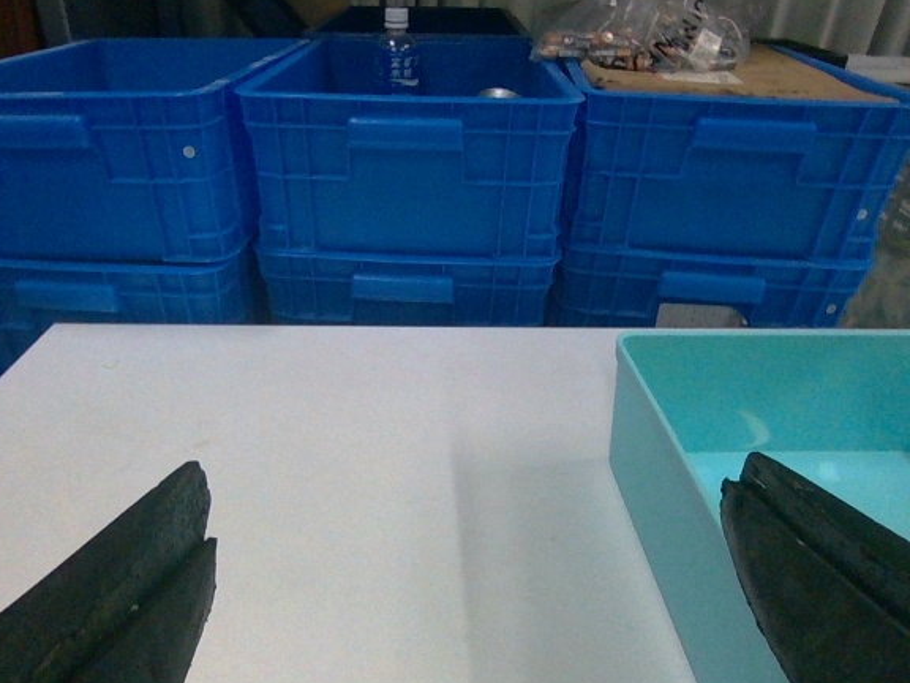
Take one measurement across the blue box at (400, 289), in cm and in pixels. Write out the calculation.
Physical size ≈ 29.5 cm
Edges: (266, 284), (547, 295)
Size in the image = √((547 - 266)² + (295 - 284)²) = 281 px
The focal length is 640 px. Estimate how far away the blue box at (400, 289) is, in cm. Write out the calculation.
Distance = focal length × physical size / size in the image = 640 × 29.5 / 281 = 67.2 cm
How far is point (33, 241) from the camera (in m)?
0.62
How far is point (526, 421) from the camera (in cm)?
50.5
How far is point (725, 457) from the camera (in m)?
0.46
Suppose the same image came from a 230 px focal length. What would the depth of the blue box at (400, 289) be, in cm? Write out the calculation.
Distance = focal length × physical size / size in the image = 230 × 29.5 / 281 = 24.1 cm
